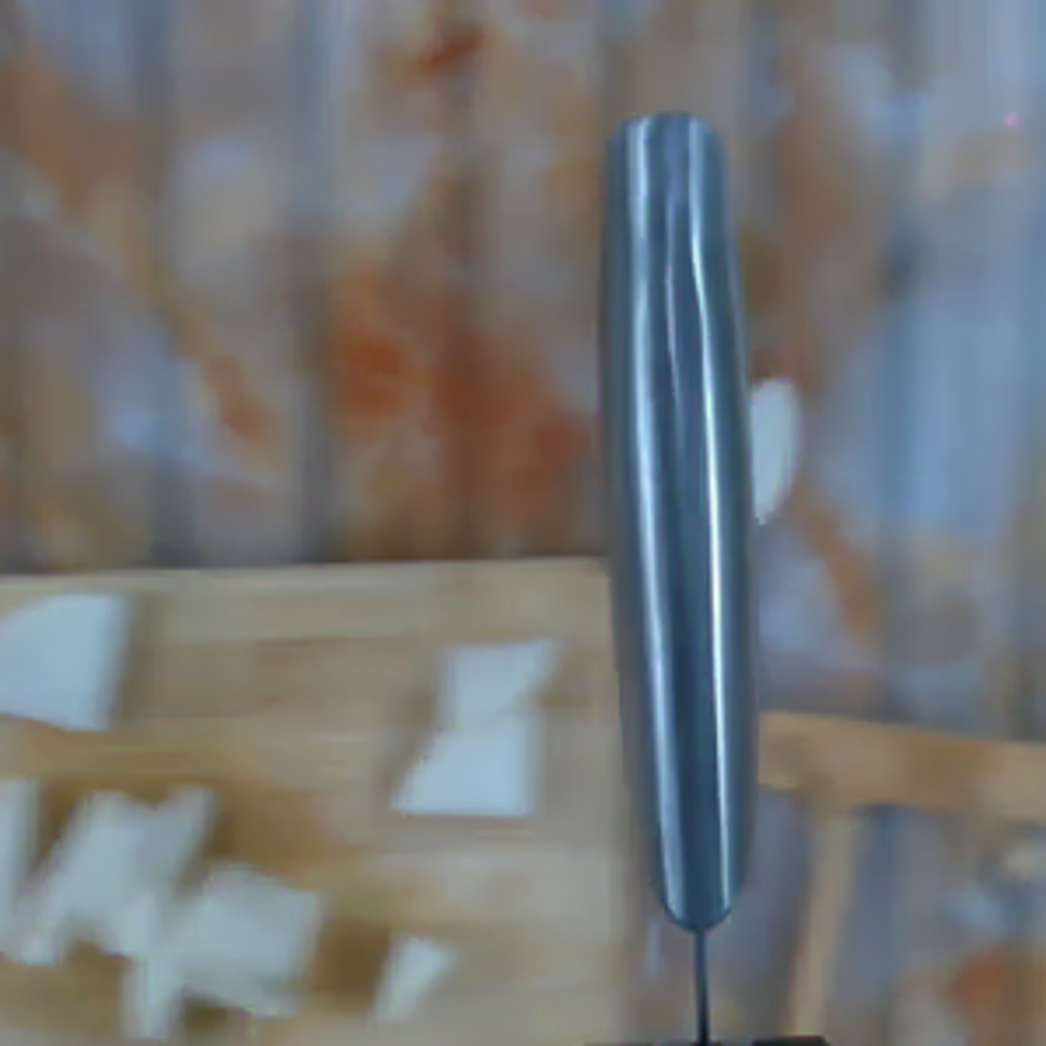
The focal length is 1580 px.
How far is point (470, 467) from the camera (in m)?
0.439
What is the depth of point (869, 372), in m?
0.444
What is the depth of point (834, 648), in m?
0.453
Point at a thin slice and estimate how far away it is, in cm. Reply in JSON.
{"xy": [40, 666], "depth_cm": 41.3}
